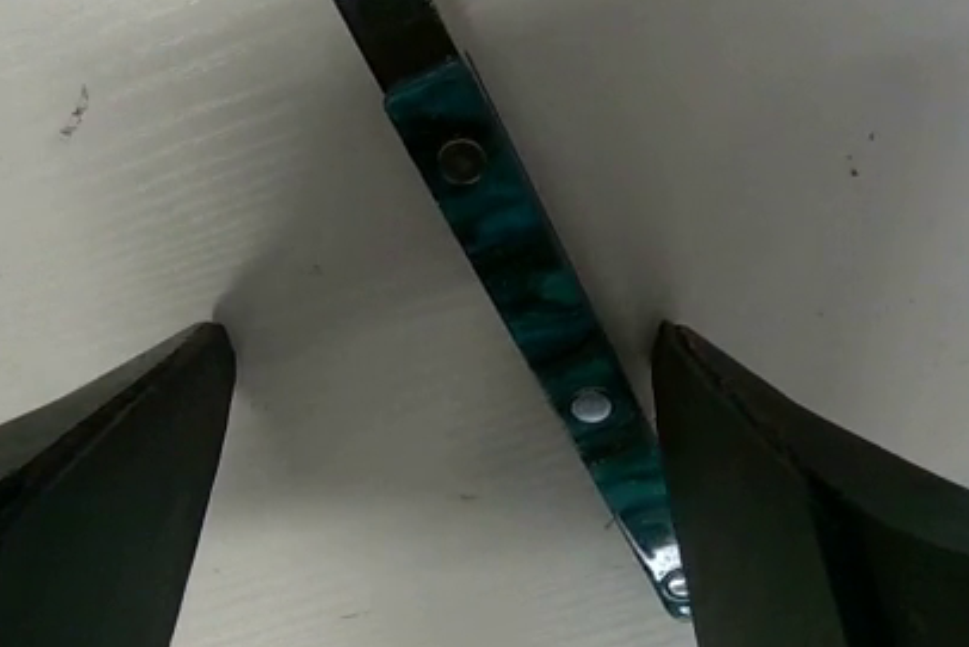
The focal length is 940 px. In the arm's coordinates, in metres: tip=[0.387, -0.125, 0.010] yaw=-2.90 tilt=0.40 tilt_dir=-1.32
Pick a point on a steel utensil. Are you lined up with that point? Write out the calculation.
Steel utensil: at (445, 146)
Going straight down, the gripper lands at: (441, 341)
Offset right in the picture ≈ 0.001 m
Offset up in the picture ≈ 0.037 m
Picture right, in the arm's axes = (cos(yaw), sin(yaw)) = (cos(-2.90), sin(-2.90)) = (-0.971, -0.239)
Picture up, in the arm's axes = (-sin(yaw), cos(yaw)) = (0.239, -0.971)
Move = offset right × picture right + offset up × picture up = 0.001 × (-0.971, -0.239) + 0.037 × (0.239, -0.971) = (0.008, -0.036) m
Goal = tip + move = (0.387, -0.125) + (0.008, -0.036) = (0.395, -0.161) m
Distance to move = √(0.008² + (-0.036)²) = 0.037 m
Lined up (within 0.02 m)? 0.037 ≥ 0.02, so no
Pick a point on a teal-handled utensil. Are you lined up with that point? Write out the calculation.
Teal-handled utensil: at (480, 189)
Going straight down, the gripper lands at: (441, 341)
Offset right in the picture ≈ 0.006 m
Offset up in the picture ≈ 0.029 m
Picture right, in the arm's axes = (cos(yaw), sin(yaw)) = (cos(-2.90), sin(-2.90)) = (-0.971, -0.239)
Picture up, in the arm's axes = (-sin(yaw), cos(yaw)) = (0.239, -0.971)
Move = offset right × picture right + offset up × picture up = 0.006 × (-0.971, -0.239) + 0.029 × (0.239, -0.971) = (0.001, -0.030) m
Goal = tip + move = (0.387, -0.125) + (0.001, -0.030) = (0.388, -0.155) m
Distance to move = √(0.001² + (-0.030)²) = 0.030 m
Lined up (within 0.02 m)? 0.030 ≥ 0.02, so no
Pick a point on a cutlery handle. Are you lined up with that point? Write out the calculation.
Cutlery handle: at (519, 239)
Going straight down, the gripper lands at: (441, 341)
Offset right in the picture ≈ 0.012 m
Offset up in the picture ≈ 0.022 m
Picture right, in the arm's axes = (cos(yaw), sin(yaw)) = (cos(-2.90), sin(-2.90)) = (-0.971, -0.239)
Picture up, in the arm's axes = (-sin(yaw), cos(yaw)) = (0.239, -0.971)
Move = offset right × picture right + offset up × picture up = 0.012 × (-0.971, -0.239) + 0.022 × (0.239, -0.971) = (-0.006, -0.024) m
Goal = tip + move = (0.387, -0.125) + (-0.006, -0.024) = (0.381, -0.149) m
Distance to move = √((-0.006)² + (-0.024)²) = 0.025 m
Lined up (within 0.02 m)? 0.025 ≥ 0.02, so no
